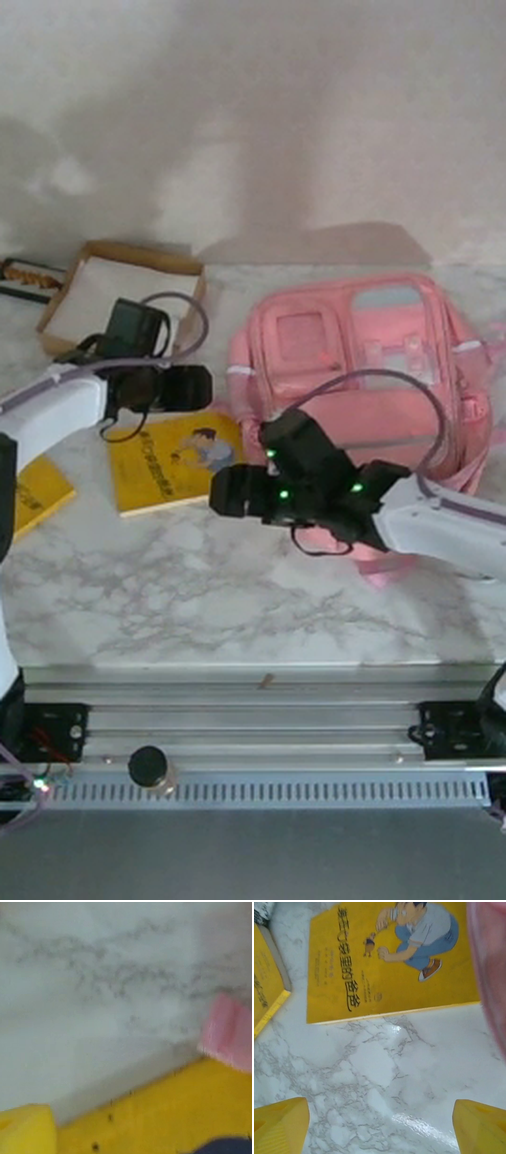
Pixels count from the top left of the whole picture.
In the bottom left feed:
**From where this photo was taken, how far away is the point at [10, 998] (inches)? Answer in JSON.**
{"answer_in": 6.2}

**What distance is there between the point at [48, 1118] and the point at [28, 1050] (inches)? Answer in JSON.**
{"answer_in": 2.6}

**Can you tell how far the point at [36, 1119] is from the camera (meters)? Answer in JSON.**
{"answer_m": 0.090}

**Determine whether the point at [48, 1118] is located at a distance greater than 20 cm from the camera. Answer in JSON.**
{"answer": false}

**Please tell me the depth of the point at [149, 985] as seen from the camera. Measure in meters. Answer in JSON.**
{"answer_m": 0.165}

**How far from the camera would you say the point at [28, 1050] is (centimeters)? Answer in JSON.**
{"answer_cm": 15.9}

